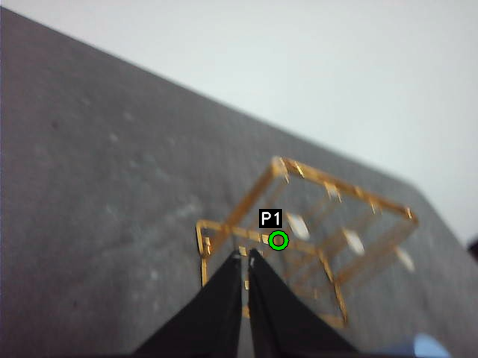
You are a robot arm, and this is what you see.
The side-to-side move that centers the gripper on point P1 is 5 cm to the right.
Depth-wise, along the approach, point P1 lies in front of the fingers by 37 cm.
